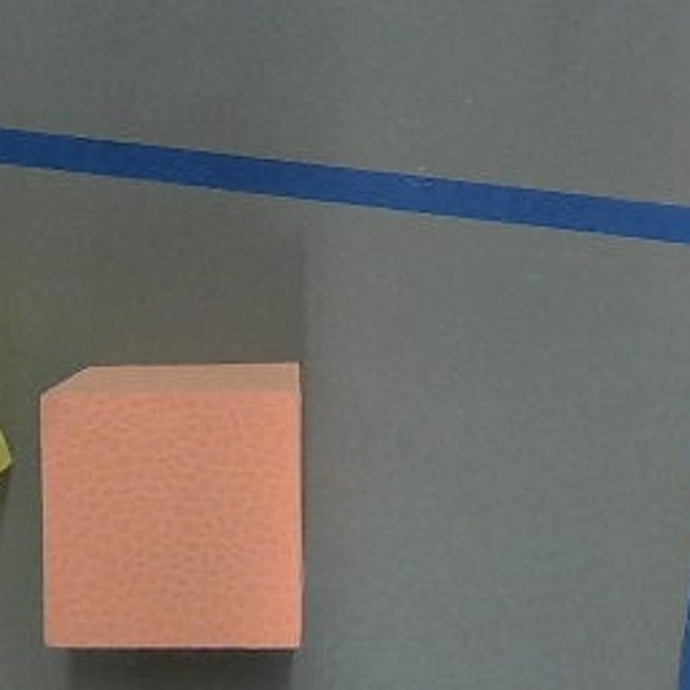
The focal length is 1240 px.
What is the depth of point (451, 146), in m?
0.34
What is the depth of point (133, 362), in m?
0.35
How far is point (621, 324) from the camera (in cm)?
34.2
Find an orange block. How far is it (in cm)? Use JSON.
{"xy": [173, 462], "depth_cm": 29.0}
